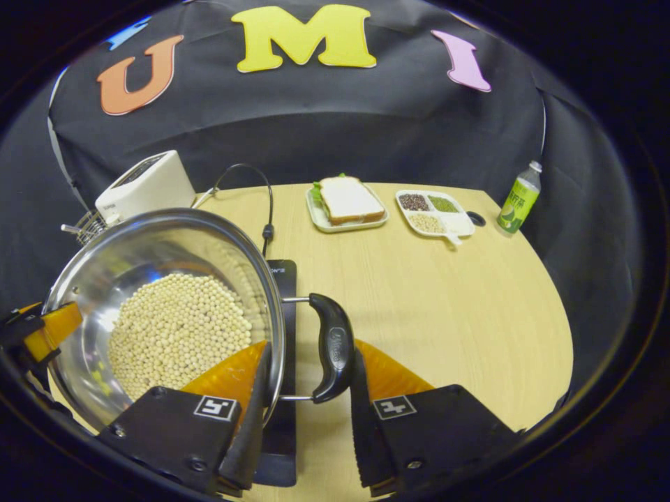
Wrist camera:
The camera sees the surface at column 223, row 192 at a depth of twenty inches.
The distance between the lens and the surface at column 343, row 422 is seven inches.
The surface at column 192, row 399 sits two inches from the camera.
